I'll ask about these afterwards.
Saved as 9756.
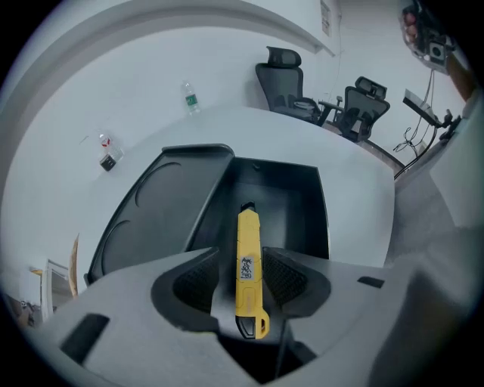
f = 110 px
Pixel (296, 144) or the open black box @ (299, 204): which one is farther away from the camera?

pixel (296, 144)

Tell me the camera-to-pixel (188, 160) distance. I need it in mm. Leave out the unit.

171

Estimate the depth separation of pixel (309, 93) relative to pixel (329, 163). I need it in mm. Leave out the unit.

1009

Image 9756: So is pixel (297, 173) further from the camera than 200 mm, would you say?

no

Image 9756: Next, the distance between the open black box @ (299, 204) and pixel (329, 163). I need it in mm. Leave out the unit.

159

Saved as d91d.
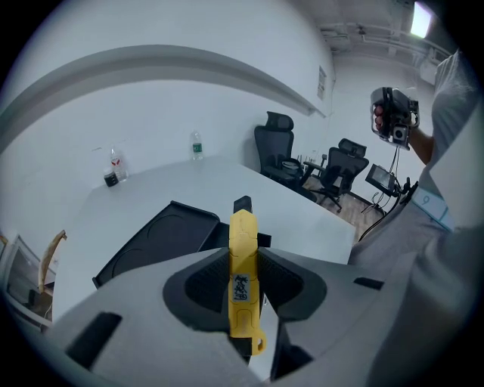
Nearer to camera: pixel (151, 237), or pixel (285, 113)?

pixel (151, 237)

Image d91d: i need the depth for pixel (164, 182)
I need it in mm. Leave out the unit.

538

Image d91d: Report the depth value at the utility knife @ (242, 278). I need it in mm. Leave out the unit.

88

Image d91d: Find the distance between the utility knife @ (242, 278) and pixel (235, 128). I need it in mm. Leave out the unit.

1057

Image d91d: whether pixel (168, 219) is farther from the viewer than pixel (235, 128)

no

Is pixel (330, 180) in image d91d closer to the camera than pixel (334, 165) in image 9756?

no

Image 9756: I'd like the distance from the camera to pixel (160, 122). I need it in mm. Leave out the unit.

553

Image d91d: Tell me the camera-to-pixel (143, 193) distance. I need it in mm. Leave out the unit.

451

